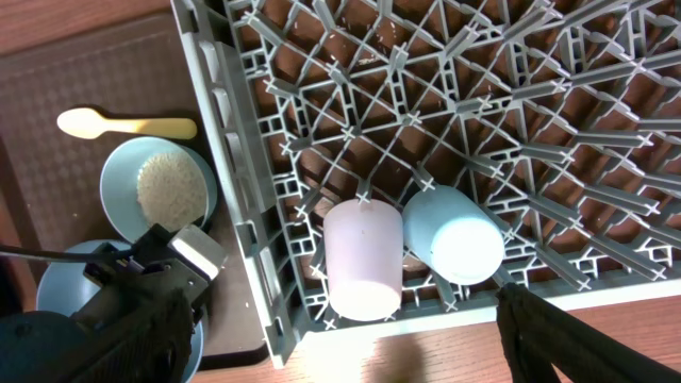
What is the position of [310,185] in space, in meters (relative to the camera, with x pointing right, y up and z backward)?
(-0.030, 0.005, -0.380)

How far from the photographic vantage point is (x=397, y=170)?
1.189 ft

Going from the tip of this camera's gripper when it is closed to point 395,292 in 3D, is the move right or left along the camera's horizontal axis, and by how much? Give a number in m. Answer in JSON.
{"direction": "right", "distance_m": 0.046}

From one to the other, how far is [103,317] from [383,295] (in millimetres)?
214

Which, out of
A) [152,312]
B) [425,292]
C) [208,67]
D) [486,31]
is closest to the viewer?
[152,312]

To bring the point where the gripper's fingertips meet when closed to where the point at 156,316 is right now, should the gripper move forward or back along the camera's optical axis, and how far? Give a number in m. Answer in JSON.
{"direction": "back", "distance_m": 0.017}

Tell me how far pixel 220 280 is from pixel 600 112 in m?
0.436

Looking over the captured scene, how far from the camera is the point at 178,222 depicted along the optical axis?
0.405 metres

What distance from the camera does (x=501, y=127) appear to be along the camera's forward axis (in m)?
0.333

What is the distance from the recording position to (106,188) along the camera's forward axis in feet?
1.168

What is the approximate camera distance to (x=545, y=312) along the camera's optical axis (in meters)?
0.075

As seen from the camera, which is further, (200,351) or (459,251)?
(200,351)

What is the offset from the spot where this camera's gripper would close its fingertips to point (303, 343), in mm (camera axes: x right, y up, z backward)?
(-37, -136, -290)

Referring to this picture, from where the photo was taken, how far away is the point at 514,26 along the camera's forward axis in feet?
0.987

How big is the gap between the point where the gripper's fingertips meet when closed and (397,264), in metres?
0.199

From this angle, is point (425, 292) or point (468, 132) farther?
point (425, 292)

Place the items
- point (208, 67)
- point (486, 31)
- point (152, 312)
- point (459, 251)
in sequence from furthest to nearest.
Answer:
point (486, 31) → point (208, 67) → point (459, 251) → point (152, 312)

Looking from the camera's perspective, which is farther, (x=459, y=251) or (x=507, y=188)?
(x=507, y=188)

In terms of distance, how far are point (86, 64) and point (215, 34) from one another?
0.181 metres

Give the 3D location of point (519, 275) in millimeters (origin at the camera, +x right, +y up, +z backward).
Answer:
(193, -90, -362)

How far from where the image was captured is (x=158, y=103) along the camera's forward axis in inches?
15.07

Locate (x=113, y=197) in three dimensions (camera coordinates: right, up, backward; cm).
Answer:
(-23.6, -0.8, -36.2)

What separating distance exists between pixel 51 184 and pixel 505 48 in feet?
1.742

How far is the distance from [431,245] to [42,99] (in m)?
0.462

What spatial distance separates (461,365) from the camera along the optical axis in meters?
0.402

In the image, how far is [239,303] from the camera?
417mm

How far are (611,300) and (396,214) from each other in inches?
9.27
